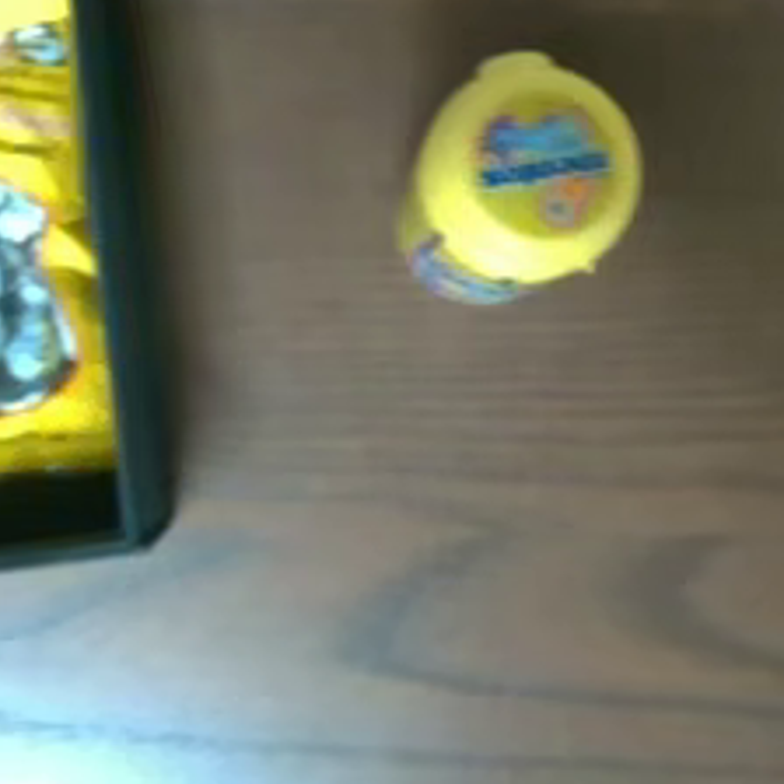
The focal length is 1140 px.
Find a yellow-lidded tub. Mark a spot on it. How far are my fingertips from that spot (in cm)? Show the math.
Where the fingertips would meet: at (337, 730), depth ≈ 9.5 cm
Yellow-lidded tub: at (526, 176), depth ≈ 28.9 cm
Ahead = object depth - fingertip depth = 28.9 - 9.5 = 19.4 cm
Right of the fingertips ≈ 4.8 cm
Down from the fingertips ≈ -6.9 cm
Straight-line distance = √(ahead² + right² + down²) = √(19.4² + 4.8² + (-6.9)²) = 21.1 cm
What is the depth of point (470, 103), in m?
0.293
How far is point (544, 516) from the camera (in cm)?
37.3
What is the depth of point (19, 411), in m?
0.334
